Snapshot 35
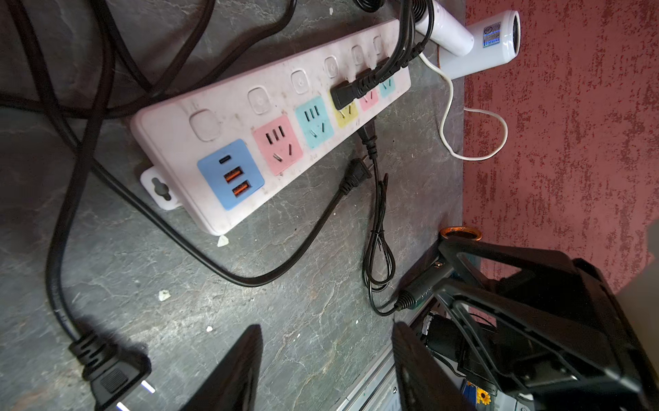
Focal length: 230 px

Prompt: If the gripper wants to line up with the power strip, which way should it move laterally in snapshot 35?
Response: left

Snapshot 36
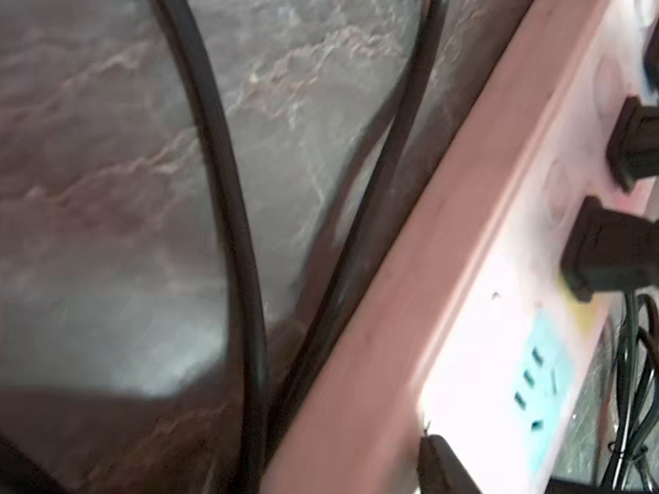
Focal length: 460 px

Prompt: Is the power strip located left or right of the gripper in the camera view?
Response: right

